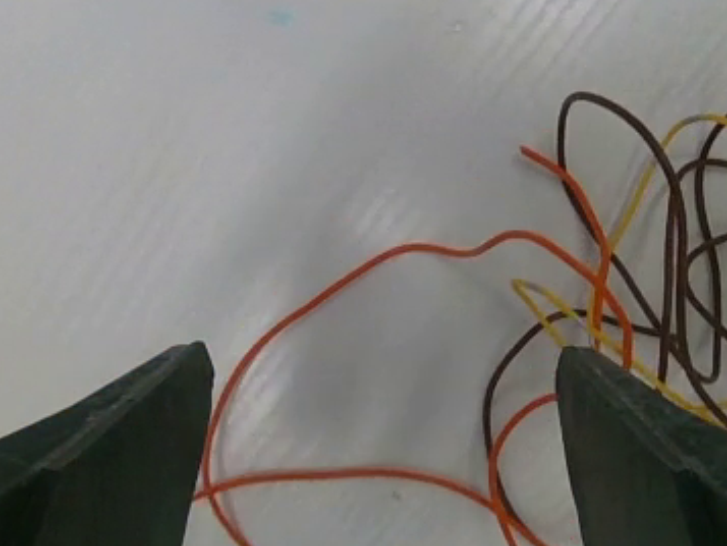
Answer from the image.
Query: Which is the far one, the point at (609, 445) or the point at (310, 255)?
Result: point at (310, 255)
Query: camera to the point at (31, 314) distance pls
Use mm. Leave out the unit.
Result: 216
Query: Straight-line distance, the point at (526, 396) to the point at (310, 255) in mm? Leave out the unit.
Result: 66
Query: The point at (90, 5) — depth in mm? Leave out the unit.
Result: 207
